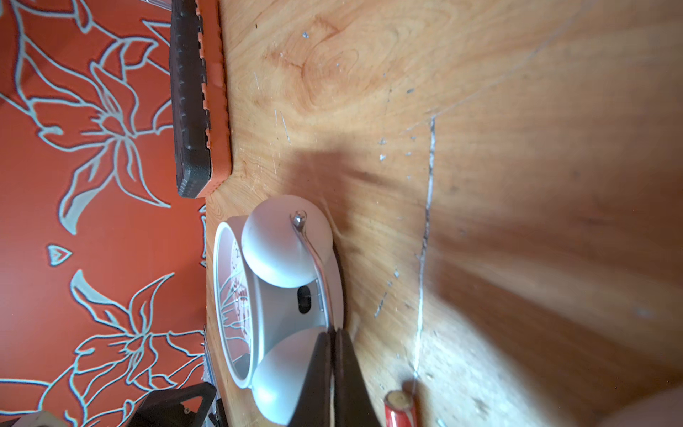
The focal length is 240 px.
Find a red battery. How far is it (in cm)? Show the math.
Pixel: (399, 405)
Endpoints: (385, 410), (415, 407)
Apparent span = sqrt((415 - 385)^2 + (410 - 407)^2) = 30 px
Actual span ≈ 1.3 cm
Distance from the camera = focal length * actual span / apparent span = 240 * 1.3 / 30 = 10.4 cm
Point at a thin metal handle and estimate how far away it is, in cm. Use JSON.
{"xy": [300, 215], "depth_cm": 13.0}
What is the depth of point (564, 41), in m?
0.065
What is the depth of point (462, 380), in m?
0.091
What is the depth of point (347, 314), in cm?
14.7
